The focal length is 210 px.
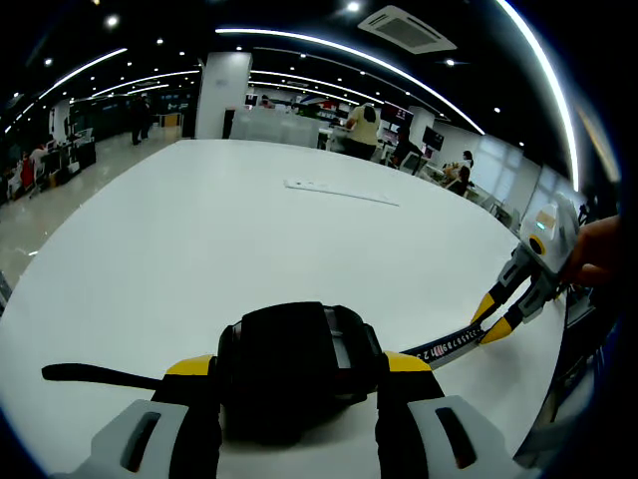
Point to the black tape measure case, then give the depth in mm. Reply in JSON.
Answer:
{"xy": [294, 370], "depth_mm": 69}

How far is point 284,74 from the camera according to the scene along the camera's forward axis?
4799 mm

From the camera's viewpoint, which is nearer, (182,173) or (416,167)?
(182,173)

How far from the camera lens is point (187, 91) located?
3.796 meters

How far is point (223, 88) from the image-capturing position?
3.942 metres

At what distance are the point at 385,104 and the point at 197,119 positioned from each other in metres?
4.539

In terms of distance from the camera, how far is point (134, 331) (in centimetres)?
12.4

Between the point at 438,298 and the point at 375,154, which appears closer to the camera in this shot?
the point at 438,298

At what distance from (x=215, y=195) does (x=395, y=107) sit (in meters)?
4.073

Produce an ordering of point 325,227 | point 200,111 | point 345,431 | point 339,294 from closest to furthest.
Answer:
point 345,431 → point 339,294 → point 325,227 → point 200,111

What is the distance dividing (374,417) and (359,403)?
0.017m

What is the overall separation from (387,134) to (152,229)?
160.57 inches

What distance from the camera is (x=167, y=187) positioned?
33.4 centimetres

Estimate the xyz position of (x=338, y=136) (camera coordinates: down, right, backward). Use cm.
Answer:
(-185.8, 48.4, -295.9)

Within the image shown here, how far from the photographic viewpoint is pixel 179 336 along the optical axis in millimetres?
138

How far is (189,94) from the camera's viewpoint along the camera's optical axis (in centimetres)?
386.3

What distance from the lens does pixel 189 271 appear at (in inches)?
7.60

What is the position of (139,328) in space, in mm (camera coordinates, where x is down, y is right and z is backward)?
(63, -142, -128)
